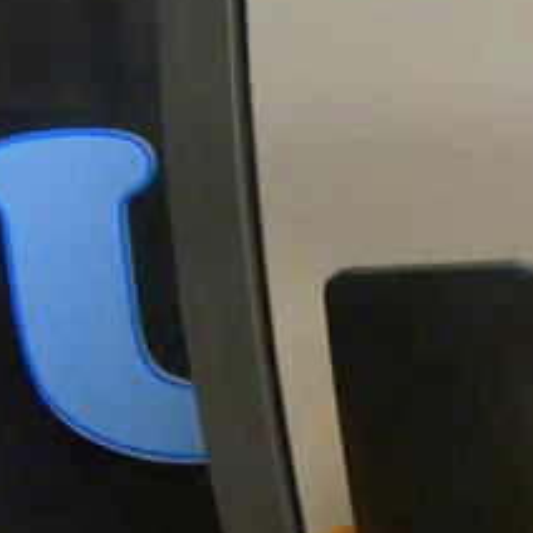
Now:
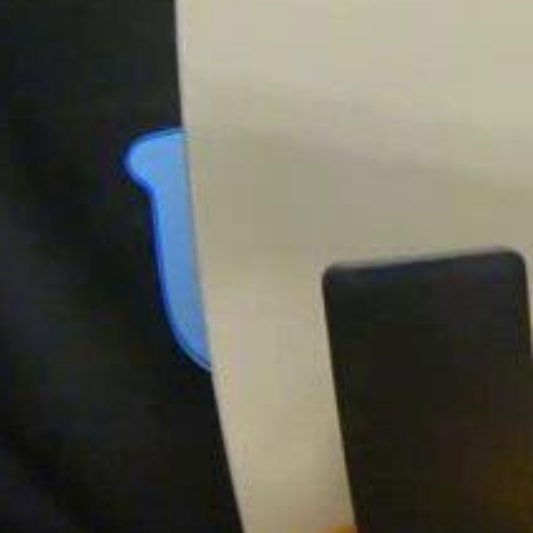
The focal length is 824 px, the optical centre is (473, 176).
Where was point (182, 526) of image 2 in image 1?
out of view
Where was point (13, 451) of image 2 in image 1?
out of view
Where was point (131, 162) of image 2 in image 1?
out of view
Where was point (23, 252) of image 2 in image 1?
out of view
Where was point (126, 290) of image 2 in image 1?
out of view
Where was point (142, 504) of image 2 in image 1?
out of view
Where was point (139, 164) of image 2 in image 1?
out of view
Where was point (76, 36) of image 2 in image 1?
out of view
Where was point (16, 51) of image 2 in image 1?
out of view
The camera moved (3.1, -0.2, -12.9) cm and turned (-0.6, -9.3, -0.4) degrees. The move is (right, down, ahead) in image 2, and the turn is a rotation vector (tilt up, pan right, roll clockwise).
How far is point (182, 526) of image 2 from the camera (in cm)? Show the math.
Match in image 1: out of view, so can't triangulate
Estimated depth ≈ 80.1 cm
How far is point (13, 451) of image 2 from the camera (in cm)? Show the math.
Match in image 1: out of view, so can't triangulate
Estimated depth ≈ 82.0 cm
